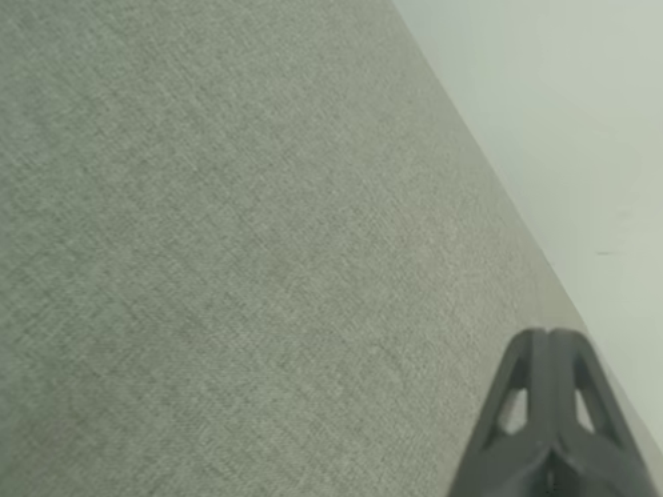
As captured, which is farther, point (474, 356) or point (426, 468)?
point (474, 356)

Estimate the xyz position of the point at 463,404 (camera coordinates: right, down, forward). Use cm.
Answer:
(6.0, 7.2, 29.4)

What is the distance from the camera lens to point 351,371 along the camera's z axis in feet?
0.801

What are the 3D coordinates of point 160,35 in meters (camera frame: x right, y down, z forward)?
(-0.055, -0.071, 0.251)

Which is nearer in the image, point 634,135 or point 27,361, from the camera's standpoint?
point 27,361

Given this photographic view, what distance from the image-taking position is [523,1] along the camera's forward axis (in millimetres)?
558

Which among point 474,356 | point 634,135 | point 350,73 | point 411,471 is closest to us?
point 411,471

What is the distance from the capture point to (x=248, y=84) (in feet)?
0.913

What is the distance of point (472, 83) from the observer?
603mm

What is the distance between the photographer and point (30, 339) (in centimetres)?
17.1

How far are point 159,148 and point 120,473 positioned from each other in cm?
10.1

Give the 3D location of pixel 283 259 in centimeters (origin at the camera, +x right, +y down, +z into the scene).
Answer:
(-1.6, 0.4, 24.5)

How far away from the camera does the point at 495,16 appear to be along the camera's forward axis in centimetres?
57.2

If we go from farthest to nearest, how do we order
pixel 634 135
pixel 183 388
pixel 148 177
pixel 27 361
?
pixel 634 135 → pixel 148 177 → pixel 183 388 → pixel 27 361

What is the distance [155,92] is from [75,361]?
3.83 inches

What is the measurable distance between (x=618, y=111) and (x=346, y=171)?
0.374m

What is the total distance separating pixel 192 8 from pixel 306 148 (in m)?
0.064

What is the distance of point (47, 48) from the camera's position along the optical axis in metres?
0.211

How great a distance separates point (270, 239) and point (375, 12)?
9.57 inches

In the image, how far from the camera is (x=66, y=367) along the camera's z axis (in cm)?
17.4

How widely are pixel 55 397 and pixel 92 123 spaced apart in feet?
0.266

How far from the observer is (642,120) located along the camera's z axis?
1.843 ft

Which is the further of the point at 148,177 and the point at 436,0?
the point at 436,0
